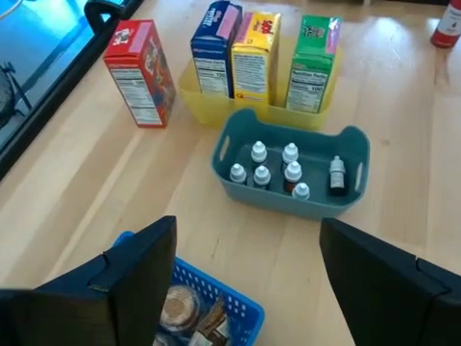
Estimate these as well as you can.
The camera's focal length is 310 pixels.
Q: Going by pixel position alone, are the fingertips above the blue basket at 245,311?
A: Yes.
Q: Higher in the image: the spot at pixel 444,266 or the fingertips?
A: The fingertips are higher in the image.
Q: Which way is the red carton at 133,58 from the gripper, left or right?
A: I'd say left.
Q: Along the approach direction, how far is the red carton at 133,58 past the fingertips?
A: 26.5cm from the fingertips.
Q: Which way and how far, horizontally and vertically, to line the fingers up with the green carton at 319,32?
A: Translate 9.1cm right and 8.6cm up.
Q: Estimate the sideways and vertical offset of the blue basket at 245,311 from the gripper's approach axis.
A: Go 1.2cm right and 14.5cm down.
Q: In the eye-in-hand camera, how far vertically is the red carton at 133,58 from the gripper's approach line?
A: Roughly 6.1cm up.
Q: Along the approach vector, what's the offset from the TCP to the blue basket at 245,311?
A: Roughly 11.4cm ahead of the tips.
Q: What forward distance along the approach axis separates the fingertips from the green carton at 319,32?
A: I'd say 25.1cm.
